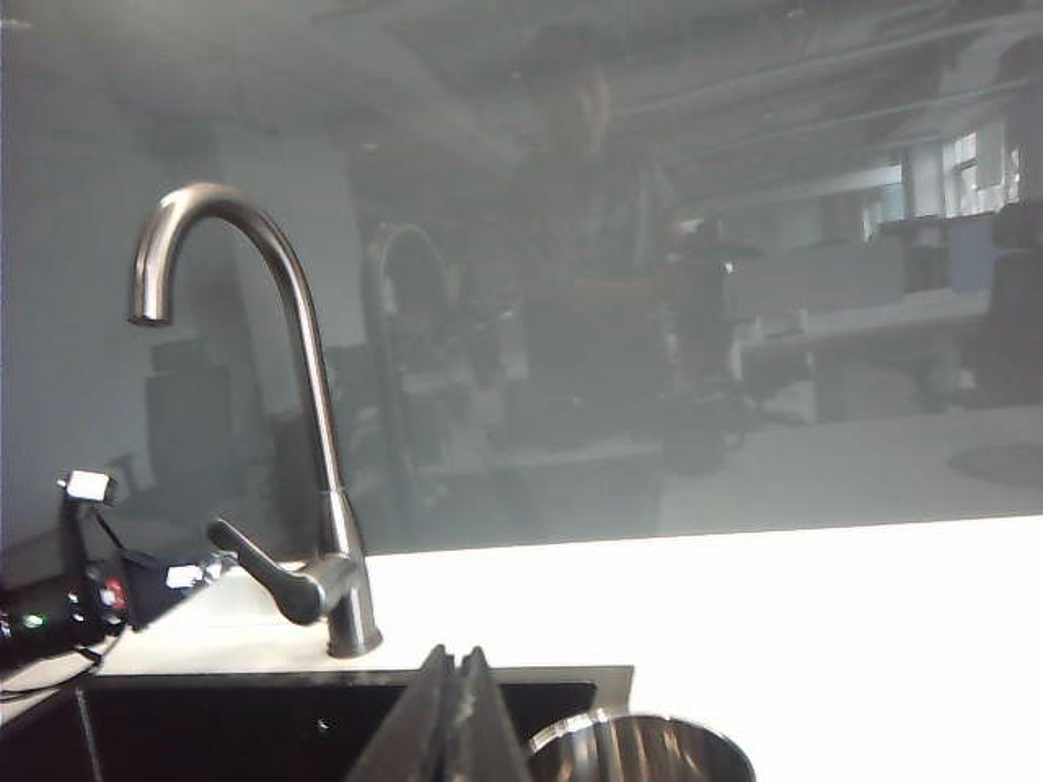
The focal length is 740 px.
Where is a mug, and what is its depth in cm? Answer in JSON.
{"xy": [639, 751], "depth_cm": 28.7}
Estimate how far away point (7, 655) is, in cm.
51.7
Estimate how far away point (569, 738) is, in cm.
28.4
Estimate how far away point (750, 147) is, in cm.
59.3
